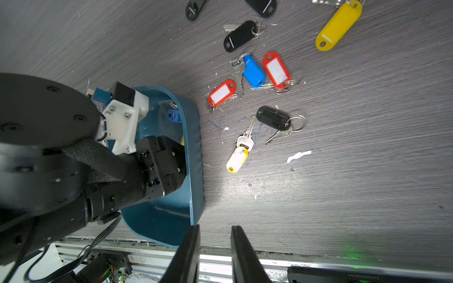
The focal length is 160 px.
distance between the red-tagged key at (279, 75) and the yellow tag at (348, 13) = 3 inches
